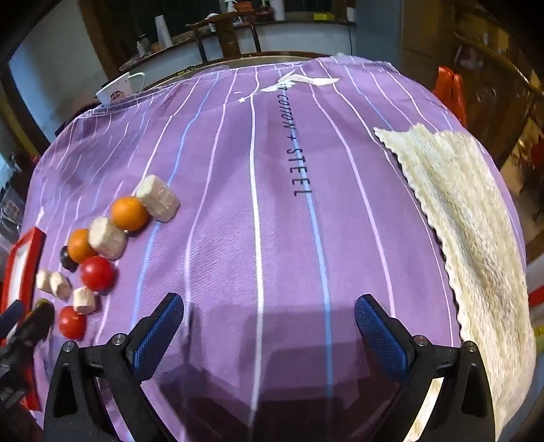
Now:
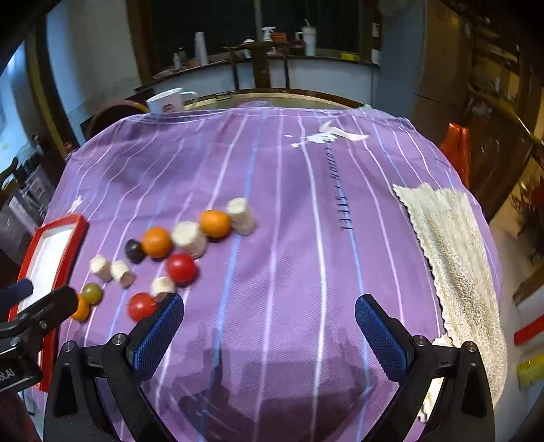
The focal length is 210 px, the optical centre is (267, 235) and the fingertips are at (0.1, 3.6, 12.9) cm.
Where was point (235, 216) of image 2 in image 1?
[143, 200]
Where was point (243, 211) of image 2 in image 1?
[149, 192]
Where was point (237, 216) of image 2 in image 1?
[144, 199]
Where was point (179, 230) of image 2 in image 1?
[94, 229]
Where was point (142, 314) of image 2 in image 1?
[68, 330]
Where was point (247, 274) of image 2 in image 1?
[158, 275]
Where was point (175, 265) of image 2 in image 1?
[87, 272]
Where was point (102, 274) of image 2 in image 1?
[45, 289]
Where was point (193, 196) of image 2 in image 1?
[124, 183]
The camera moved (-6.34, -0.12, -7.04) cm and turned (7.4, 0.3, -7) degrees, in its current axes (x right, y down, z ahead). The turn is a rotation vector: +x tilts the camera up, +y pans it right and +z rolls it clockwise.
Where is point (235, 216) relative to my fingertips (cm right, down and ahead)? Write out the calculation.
In image 1: (143, 200)
Lens distortion: too large to triangulate
Depth ≈ 22.0 cm
Right of the camera = (x - centre x) * depth / focal length = (235 - 267) * 22.0 / 210 = -3.4 cm
Down from the camera = (y - centre y) * depth / focal length = (216 - 235) * 22.0 / 210 = -2.0 cm
From the fingertips = (right, down, depth) - fingertips = (-3.4, -2.0, 22.0) - (0.1, 3.6, 12.9) = (-3.5, -5.6, 9.1) cm
Would the fingertips close on that exact spot? no
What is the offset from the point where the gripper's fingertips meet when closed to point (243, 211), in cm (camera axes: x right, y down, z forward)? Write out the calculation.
In image 1: (149, 192)
Lens distortion: too large to triangulate
Depth ≈ 21.8 cm
Right of the camera = (x - centre x) * depth / focal length = (243 - 267) * 21.8 / 210 = -2.5 cm
Down from the camera = (y - centre y) * depth / focal length = (211 - 235) * 21.8 / 210 = -2.5 cm
From the fingertips = (right, down, depth) - fingertips = (-2.5, -2.5, 21.8) - (0.1, 3.6, 12.9) = (-2.6, -6.1, 8.9) cm
Would the fingertips close on that exact spot? no
